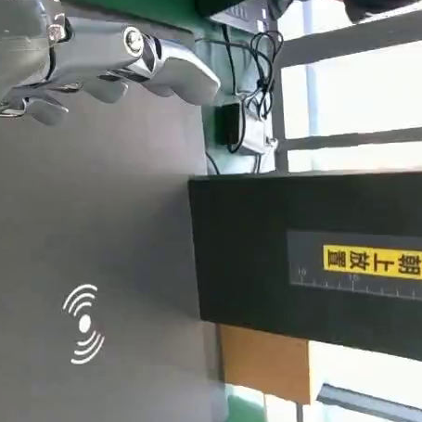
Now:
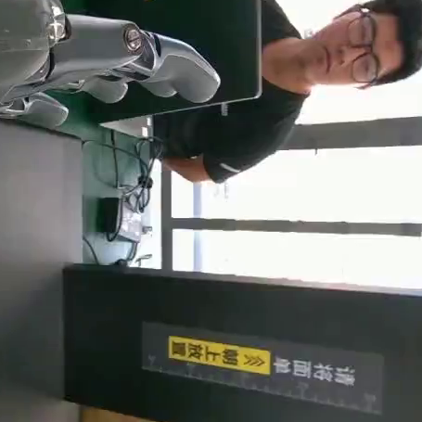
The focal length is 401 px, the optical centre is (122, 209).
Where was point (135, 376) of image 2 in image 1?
[282, 292]
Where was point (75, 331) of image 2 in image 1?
[207, 247]
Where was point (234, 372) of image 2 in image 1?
[416, 283]
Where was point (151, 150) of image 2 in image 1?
[269, 46]
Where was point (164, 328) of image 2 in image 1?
[315, 236]
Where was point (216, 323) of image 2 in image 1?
[388, 225]
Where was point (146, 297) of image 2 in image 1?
[290, 202]
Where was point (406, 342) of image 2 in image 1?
out of view
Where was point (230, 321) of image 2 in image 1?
[409, 221]
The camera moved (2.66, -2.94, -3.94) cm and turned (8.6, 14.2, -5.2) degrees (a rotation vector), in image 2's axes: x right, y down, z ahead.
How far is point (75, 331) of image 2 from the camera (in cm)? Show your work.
Match in image 1: (207, 247)
Lens distortion: small
Without the rotation = (207, 247) rotated by (-8.6, -14.2, 5.2) degrees = (101, 311)
Shift in x = 101 - 75 = 26 px
Pixels from centre = 101 - 122 = -21 px
Depth = (focal length * move right - pixels from centre * move ahead) / shift = (401 * 2.66 - (-21) * (-3.94)) / 26 = (1066.66 - 82.74) / 26 = 983.92 / 26 = 37.8 cm
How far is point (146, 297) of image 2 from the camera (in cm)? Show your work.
Match in image 1: (290, 202)
Lens distortion: small
Without the rotation = (290, 202) rotated by (-8.6, -14.2, 5.2) degrees = (181, 271)
Shift in x = 181 - 146 = 35 px
Pixels from centre = 181 - 122 = 59 px
Depth = (focal length * move right - pixels from centre * move ahead) / shift = (401 * 2.66 - 59 * (-3.94)) / 35 = (1066.66 - (-232.46)) / 35 = 1299.12 / 35 = 37.1 cm
